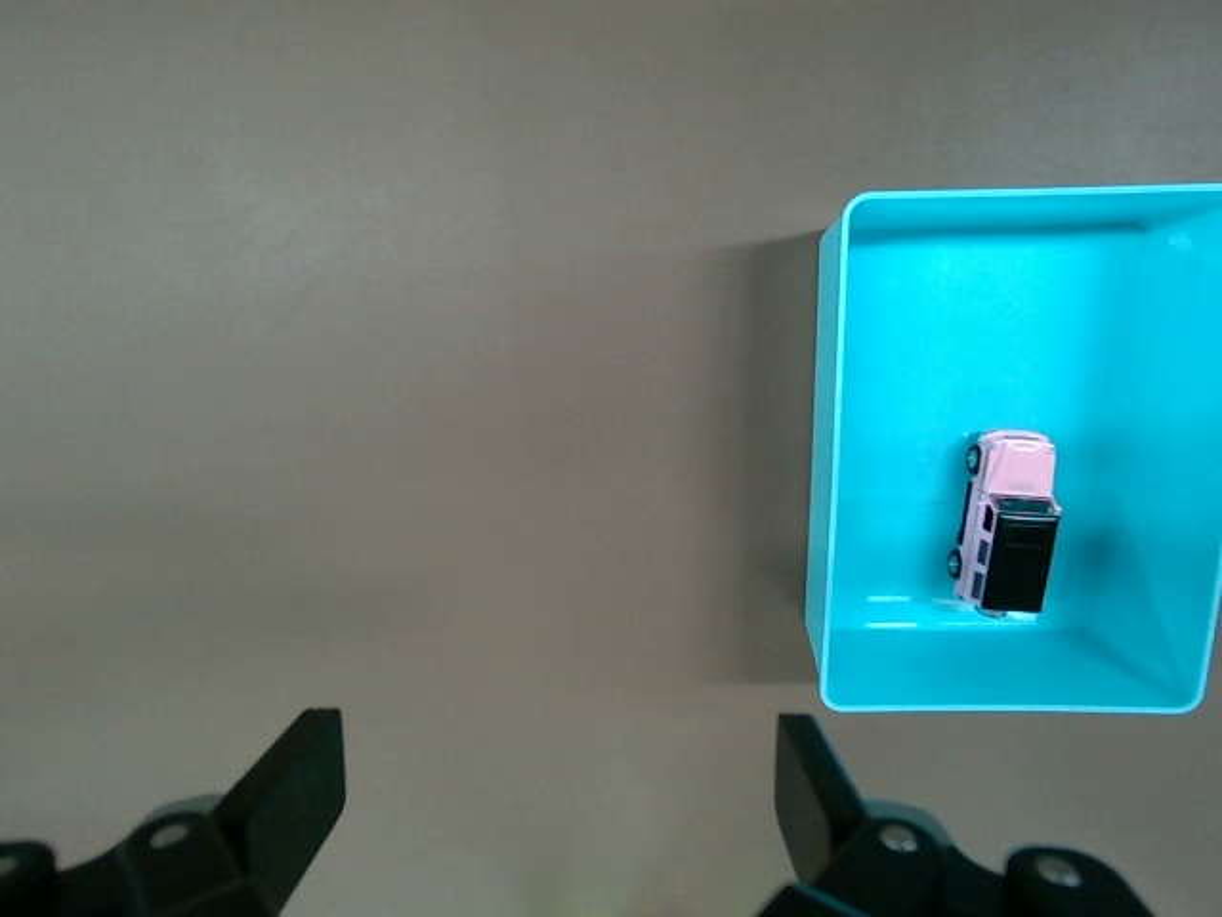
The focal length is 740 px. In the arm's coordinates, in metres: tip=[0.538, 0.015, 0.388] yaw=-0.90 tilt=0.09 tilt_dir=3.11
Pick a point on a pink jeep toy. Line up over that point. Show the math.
Pink jeep toy: at (999, 564)
Spot straight below the gripper: (627, 442)
Error right in the picture: about 0.256 m
Error up in the picture: about -0.077 m
Picture right, in the arm's axes = (cos(yaw), sin(yaw)) = (cos(-0.90), sin(-0.90)) = (0.622, -0.783)
Picture up, in the arm's axes = (-sin(yaw), cos(yaw)) = (0.783, 0.622)
Move = error right * picture right + error up * picture up = 0.256 * (0.622, -0.783) + (-0.077) * (0.783, 0.622) = (0.099, -0.248) m
New position = tip + move = (0.538, 0.015) + (0.099, -0.248) = (0.637, -0.233) m
Distance to move = sqrt(0.099^2 + (-0.248)^2) = 0.267 m
Lined up before moving (within 0.02 m)? 0.267 >= 0.02, so no
